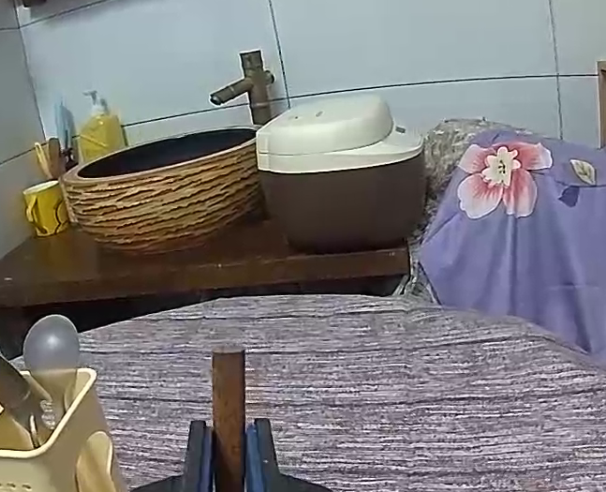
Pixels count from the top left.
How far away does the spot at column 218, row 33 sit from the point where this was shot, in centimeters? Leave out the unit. 117.2
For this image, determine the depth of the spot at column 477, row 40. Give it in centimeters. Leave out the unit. 113.0
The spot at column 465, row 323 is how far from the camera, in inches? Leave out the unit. 21.9
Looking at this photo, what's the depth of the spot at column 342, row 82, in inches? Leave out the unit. 46.9
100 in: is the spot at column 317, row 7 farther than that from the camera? no
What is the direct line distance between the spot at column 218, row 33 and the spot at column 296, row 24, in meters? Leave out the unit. 0.167
